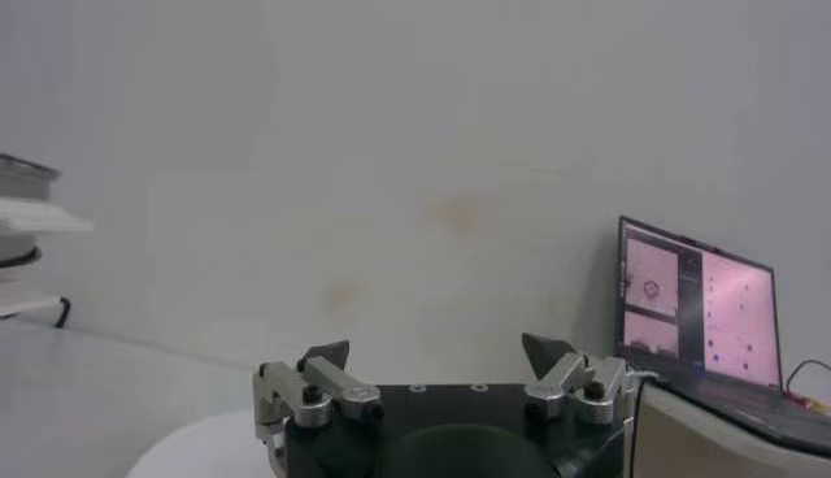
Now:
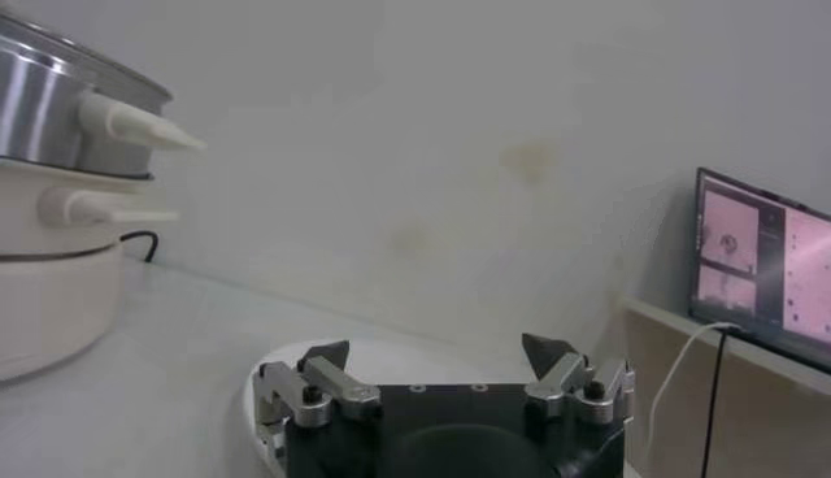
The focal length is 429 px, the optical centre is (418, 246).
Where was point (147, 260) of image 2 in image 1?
[57, 325]
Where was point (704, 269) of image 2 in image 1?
[629, 315]
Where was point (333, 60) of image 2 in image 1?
[259, 118]
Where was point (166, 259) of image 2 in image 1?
[79, 323]
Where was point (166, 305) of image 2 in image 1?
[65, 382]
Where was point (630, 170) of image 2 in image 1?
[557, 220]
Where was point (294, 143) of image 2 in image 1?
[219, 201]
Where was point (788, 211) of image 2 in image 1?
[704, 254]
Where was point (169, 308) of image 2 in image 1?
[67, 385]
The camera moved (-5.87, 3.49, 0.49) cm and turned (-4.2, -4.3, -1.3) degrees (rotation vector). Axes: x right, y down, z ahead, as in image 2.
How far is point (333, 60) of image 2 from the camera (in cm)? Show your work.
Match in image 1: (259, 118)
Lens distortion: small
Without the rotation = (259, 118) rotated by (4.2, 4.3, 1.3) degrees = (295, 83)
Parallax in x = 295 - 333 = -38 px
Pixels from centre = 295 - 418 = -123 px
Depth = (focal length * move right - pixels from centre * move ahead) / parallax = (429 * (-5.87) - (-123) * 0.49) / (-38) = (-2518.23 - (-60.27)) / (-38) = -2457.96 / (-38) = 64.7 cm
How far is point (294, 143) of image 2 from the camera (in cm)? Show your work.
Match in image 1: (219, 201)
Lens distortion: small
Without the rotation = (219, 201) rotated by (4.2, 4.3, 1.3) degrees = (256, 167)
Parallax in x = 256 - 294 = -38 px
Pixels from centre = 256 - 418 = -162 px
Depth = (focal length * move right - pixels from centre * move ahead) / parallax = (429 * (-5.87) - (-162) * 0.49) / (-38) = (-2518.23 - (-79.38)) / (-38) = -2438.85 / (-38) = 64.2 cm
